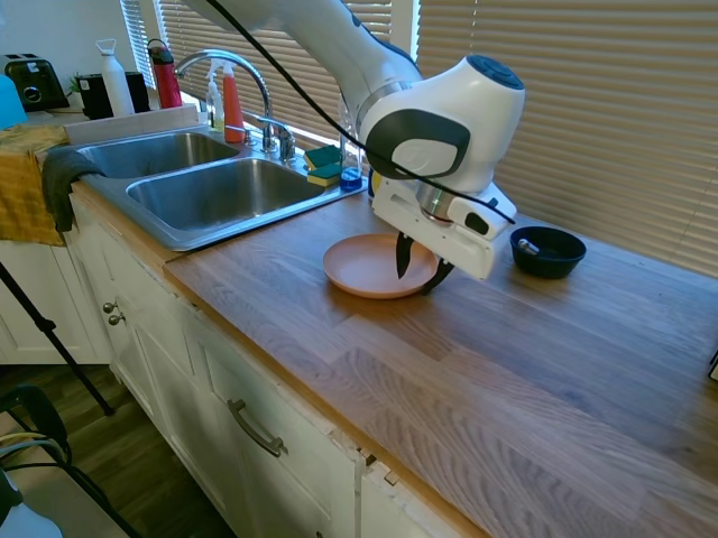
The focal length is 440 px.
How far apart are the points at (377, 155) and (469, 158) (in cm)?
10.6
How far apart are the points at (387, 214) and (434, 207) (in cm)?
10.7
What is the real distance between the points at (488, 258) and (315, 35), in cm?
32.4
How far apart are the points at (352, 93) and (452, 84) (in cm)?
11.9
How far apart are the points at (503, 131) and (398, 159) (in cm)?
11.6
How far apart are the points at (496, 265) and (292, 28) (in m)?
0.356
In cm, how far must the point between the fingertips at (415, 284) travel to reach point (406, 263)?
3.8
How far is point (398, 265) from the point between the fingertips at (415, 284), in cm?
4.4
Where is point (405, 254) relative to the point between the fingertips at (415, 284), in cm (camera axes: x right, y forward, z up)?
-2.0, -3.5, 4.5
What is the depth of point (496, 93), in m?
0.433
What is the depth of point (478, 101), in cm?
43.8
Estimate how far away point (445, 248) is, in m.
0.598
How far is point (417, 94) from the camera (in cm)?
43.7
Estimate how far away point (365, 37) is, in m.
0.480
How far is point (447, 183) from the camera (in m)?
0.513
